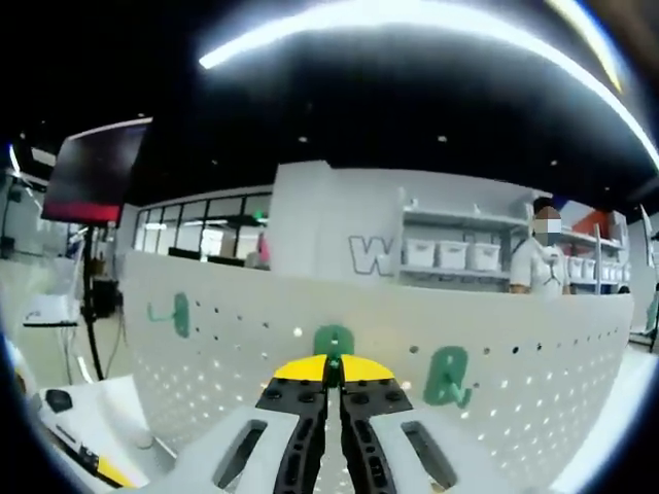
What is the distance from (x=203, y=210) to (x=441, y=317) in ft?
14.487

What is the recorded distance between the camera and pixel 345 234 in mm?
2697

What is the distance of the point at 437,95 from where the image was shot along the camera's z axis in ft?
4.746

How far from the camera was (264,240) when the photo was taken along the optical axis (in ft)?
8.990

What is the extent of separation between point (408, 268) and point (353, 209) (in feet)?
3.681

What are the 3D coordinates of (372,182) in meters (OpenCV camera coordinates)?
(0.501, -0.931, 2.699)

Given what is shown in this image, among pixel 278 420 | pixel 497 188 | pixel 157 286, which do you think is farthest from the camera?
pixel 497 188

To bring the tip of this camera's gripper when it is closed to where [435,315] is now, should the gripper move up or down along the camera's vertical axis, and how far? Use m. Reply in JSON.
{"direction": "up", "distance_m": 0.018}

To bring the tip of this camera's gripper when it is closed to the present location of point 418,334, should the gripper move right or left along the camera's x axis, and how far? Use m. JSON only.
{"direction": "right", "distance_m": 0.041}

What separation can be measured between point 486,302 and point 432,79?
2.101 m

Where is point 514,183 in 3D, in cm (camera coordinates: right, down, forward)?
(252.6, -98.9, 215.0)

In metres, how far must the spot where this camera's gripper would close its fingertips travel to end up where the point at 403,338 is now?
0.032

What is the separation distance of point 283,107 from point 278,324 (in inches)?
96.64

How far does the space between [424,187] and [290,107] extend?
1.858 m

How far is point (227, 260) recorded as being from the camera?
3.184 metres

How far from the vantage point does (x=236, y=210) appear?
3.427 meters

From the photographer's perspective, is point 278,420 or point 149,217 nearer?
point 278,420

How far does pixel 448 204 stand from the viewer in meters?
2.401

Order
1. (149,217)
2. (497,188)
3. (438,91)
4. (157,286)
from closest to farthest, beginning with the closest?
(157,286)
(438,91)
(497,188)
(149,217)

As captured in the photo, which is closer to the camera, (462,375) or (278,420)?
(278,420)

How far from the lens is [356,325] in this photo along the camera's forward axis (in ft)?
0.433

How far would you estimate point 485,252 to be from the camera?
5.587 ft

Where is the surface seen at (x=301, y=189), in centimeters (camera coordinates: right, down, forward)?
(-44.1, -87.8, 286.1)

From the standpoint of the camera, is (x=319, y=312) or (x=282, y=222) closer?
(x=319, y=312)

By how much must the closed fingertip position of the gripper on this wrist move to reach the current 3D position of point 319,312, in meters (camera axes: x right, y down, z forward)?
(-0.020, -0.017, 0.011)

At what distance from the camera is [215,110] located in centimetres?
187.4

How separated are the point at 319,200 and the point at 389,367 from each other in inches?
109.19
